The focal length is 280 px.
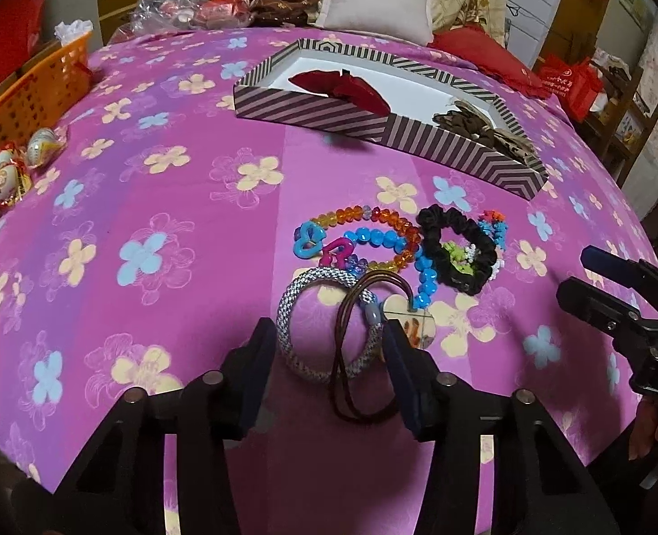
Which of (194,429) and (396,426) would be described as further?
(396,426)

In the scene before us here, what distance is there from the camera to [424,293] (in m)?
0.158

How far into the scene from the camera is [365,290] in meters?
0.147

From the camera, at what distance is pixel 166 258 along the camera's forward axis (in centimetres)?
15.3

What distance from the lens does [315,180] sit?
203mm

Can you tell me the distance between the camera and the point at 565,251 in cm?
21.3

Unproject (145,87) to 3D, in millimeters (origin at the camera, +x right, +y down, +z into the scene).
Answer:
(-274, -265, 279)

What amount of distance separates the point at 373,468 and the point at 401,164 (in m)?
0.229

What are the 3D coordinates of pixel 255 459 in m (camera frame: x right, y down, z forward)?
(-0.035, 0.091, 0.106)

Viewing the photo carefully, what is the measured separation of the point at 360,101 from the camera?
0.180 m

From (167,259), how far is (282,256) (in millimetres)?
74

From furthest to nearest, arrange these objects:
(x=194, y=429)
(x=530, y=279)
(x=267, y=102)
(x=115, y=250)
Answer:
(x=267, y=102) > (x=530, y=279) > (x=115, y=250) > (x=194, y=429)

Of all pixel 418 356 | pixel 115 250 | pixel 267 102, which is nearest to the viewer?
pixel 418 356

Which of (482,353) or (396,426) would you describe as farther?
(482,353)

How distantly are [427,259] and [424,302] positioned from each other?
29mm

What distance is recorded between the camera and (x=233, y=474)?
100 millimetres

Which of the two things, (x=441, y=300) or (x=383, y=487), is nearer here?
(x=383, y=487)

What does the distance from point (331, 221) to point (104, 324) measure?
16.0cm

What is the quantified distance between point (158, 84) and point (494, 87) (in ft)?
2.375

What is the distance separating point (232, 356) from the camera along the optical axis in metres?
0.089

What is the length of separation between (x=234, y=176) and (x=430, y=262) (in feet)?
0.506

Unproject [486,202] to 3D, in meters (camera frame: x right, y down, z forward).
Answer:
(0.146, -0.059, 0.223)

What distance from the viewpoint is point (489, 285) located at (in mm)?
175
